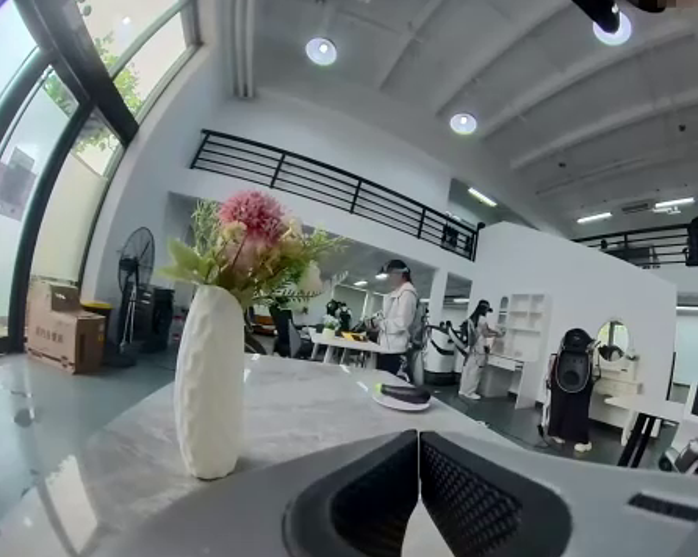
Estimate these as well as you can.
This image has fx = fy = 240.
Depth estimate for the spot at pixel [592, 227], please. approximately 5128mm
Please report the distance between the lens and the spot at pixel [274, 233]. approximately 235mm
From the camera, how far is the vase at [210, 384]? approximately 214mm
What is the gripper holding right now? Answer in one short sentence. The gripper isn't holding anything.
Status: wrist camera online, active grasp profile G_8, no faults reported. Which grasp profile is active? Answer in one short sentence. The active grasp profile is G_8.
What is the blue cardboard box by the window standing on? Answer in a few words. The box is brown, on the floor.
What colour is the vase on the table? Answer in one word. White
